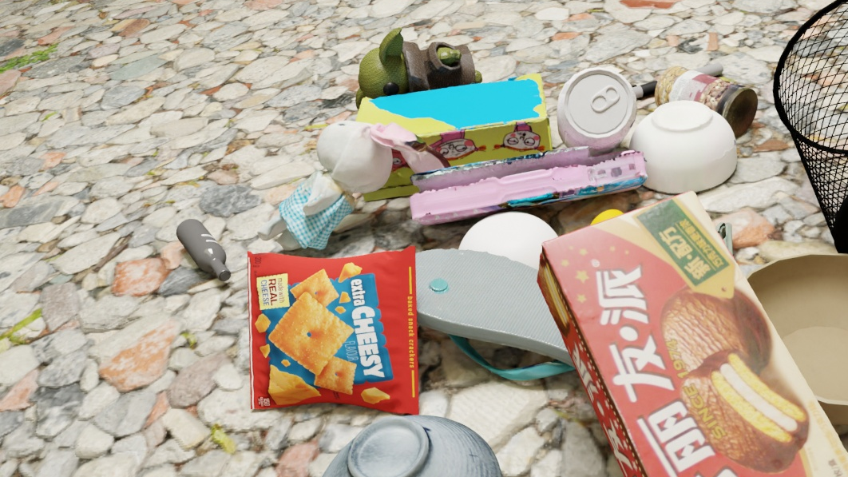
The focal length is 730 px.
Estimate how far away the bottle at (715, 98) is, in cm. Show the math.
Edges: (659, 77), (754, 117)
True span ~ 11.7 cm
Apparent span = sqrt((754 - 659)**2 + (117 - 77)**2) = 103 px
Depth = focal length * true span / apparent span = 730 * 11.7 / 103 = 82.9 cm
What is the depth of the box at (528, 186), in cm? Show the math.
Edges: (410, 202), (644, 160)
True span ~ 23.8 cm
Apparent span = sqrt((644 - 410)**2 + (202 - 160)**2) = 238 px
Depth = focal length * true span / apparent span = 730 * 23.8 / 238 = 73.0 cm
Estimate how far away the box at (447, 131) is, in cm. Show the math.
Edges: (355, 119), (543, 91)
True span ~ 21.7 cm
Apparent span = sqrt((543 - 355)**2 + (119 - 91)**2) = 190 px
Depth = focal length * true span / apparent span = 730 * 21.7 / 190 = 83.4 cm
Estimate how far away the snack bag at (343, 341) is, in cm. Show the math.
Edges: (249, 330), (417, 330)
True span ~ 13.3 cm
Apparent span = 417 - 249 = 168 px
Depth = focal length * true span / apparent span = 730 * 13.3 / 168 = 57.8 cm
